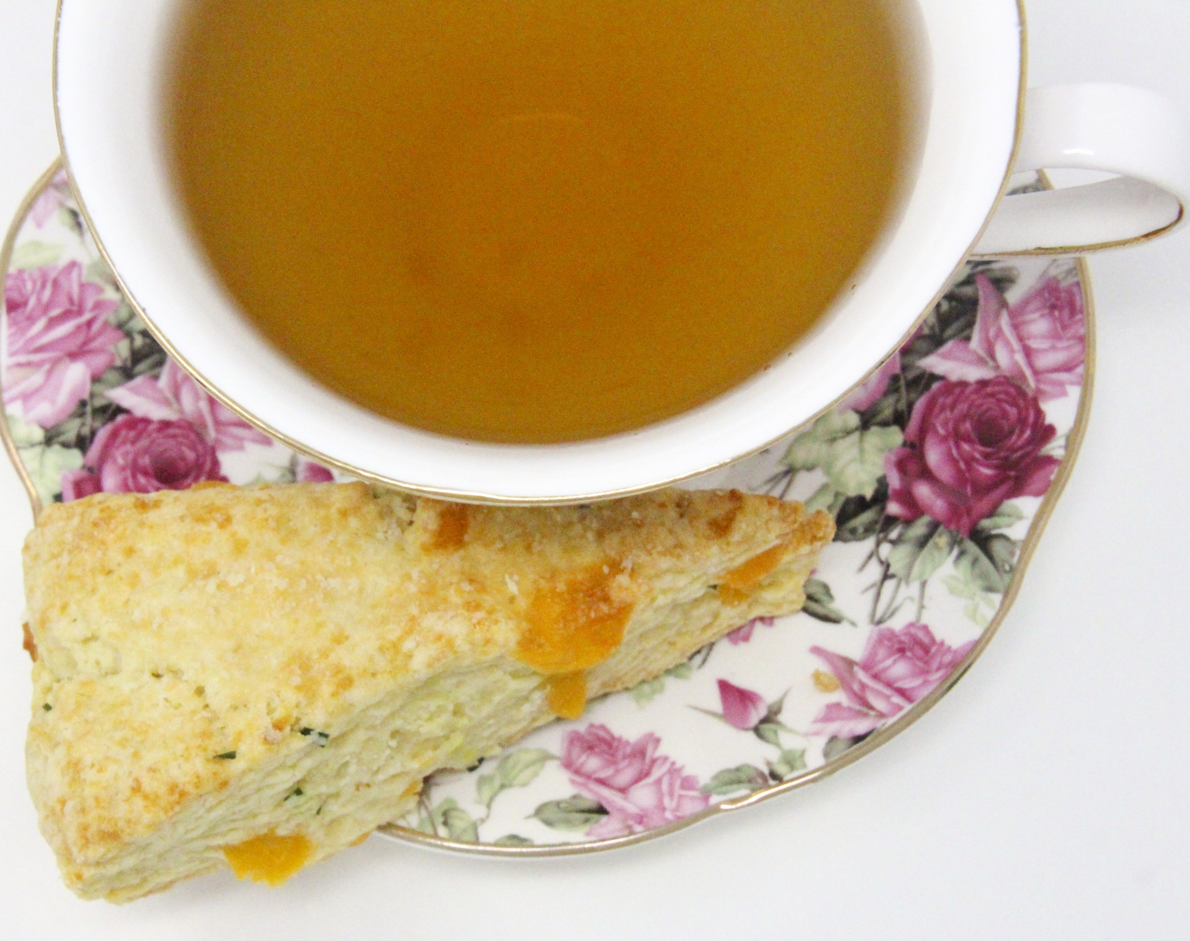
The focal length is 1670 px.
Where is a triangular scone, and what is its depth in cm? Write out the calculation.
Pixel: (347, 651)
Opposite edges: (31, 728), (829, 532)
Apparent span = sqrt((829 - 31)**2 + (728 - 532)**2) = 822 px
Real span ~ 10.0 cm
Depth = focal length * real span / apparent span = 1670 * 10.0 / 822 = 20.3 cm
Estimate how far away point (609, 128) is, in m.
0.215
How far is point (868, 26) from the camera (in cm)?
20.2
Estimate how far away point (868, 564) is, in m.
0.219
